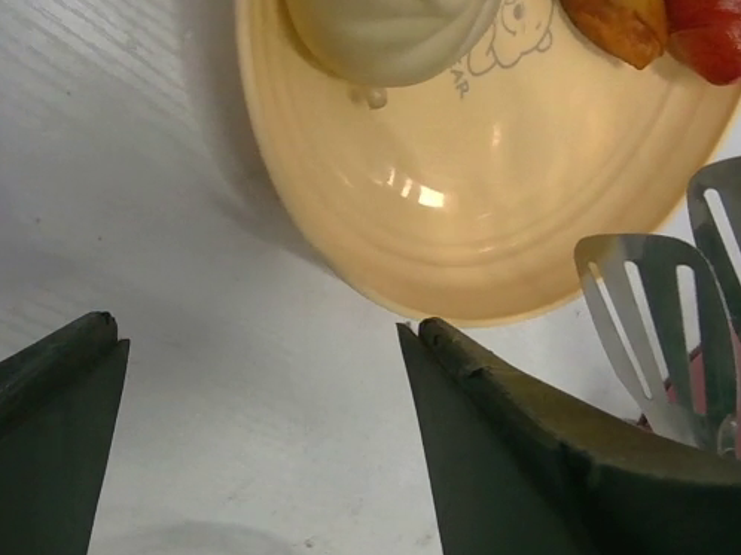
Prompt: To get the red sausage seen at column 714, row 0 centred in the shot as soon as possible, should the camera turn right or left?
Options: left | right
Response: right

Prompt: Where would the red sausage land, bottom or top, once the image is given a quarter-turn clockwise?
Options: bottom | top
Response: bottom

